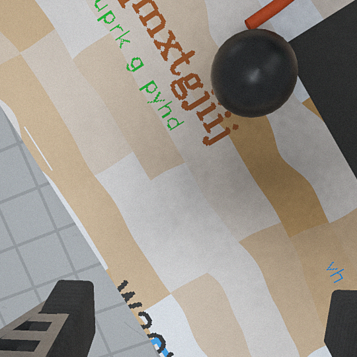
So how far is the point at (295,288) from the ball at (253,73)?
Estimated: 11.3 centimetres.
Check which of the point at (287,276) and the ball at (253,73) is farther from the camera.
I think the point at (287,276).
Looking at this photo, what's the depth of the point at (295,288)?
About 18.7 centimetres.
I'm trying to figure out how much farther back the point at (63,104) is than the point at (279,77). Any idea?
Around 4.1 centimetres deeper.
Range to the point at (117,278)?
Around 19.1 centimetres.
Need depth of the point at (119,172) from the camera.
The camera is 18.4 centimetres from the point at (119,172).
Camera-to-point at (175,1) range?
The point at (175,1) sits about 17.2 centimetres away.
